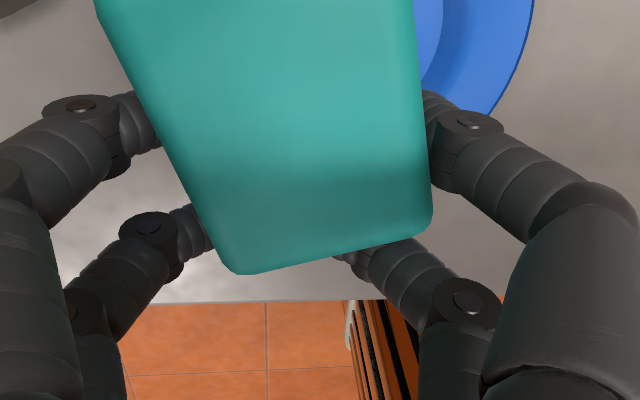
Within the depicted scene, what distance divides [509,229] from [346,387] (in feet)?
7.05

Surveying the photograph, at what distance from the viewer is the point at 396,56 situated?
84 mm

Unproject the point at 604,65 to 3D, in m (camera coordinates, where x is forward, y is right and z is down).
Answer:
(0.248, 0.166, -0.079)

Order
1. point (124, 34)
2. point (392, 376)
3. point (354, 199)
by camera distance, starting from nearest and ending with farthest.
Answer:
point (124, 34)
point (354, 199)
point (392, 376)

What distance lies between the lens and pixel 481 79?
0.740 feet

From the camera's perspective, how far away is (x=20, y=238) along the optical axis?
6.3 cm

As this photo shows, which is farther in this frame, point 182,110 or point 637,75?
point 637,75

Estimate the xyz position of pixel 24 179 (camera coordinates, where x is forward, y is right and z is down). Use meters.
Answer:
(0.075, -0.052, -0.004)

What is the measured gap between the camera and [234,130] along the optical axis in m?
0.09

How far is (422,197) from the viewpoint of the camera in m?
0.10

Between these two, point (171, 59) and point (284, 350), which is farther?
point (284, 350)

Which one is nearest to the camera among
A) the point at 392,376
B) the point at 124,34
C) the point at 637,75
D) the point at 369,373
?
the point at 124,34

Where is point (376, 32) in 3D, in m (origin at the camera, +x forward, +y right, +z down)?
(0.080, 0.011, -0.032)

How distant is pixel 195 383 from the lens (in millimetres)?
1915

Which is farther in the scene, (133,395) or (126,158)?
(133,395)

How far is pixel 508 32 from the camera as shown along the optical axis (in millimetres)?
212

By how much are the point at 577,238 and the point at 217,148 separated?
0.07 m

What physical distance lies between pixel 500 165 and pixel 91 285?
98 millimetres

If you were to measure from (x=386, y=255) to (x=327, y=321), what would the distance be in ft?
5.58

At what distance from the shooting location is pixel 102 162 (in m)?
0.09

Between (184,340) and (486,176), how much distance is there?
1.84 meters

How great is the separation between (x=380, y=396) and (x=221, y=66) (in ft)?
1.99

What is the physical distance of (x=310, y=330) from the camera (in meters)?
1.77
